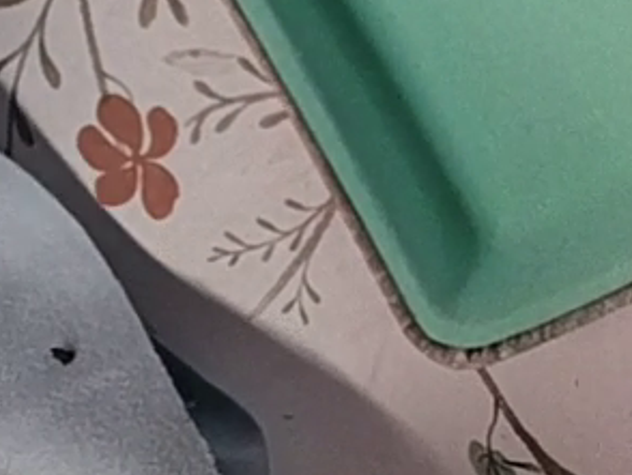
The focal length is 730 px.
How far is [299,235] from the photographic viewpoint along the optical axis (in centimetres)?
10.3

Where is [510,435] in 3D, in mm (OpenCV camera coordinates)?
(29, 29, 103)

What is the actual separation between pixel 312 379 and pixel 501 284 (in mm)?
34

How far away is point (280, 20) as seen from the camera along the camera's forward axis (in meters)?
0.080

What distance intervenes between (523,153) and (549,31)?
16 mm

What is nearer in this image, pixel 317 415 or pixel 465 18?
pixel 465 18

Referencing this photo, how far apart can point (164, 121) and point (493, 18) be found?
4.8cm

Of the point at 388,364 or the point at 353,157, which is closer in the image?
the point at 353,157

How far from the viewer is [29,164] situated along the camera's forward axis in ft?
0.357

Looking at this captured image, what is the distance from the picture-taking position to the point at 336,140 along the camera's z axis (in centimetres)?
8.1

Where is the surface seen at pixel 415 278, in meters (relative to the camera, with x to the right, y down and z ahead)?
(0.012, 0.005, 0.084)

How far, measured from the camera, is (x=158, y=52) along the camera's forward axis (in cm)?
10.0

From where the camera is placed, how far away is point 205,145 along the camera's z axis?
0.334 ft

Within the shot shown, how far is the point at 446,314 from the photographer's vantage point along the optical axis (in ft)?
0.277

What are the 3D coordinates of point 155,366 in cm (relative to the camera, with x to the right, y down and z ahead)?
(-2.1, 1.8, 9.7)

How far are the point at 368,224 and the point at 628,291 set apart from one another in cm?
3.1

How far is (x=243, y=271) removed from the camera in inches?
4.17

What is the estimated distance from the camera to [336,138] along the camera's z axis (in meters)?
0.081

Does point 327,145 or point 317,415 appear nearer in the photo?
point 327,145
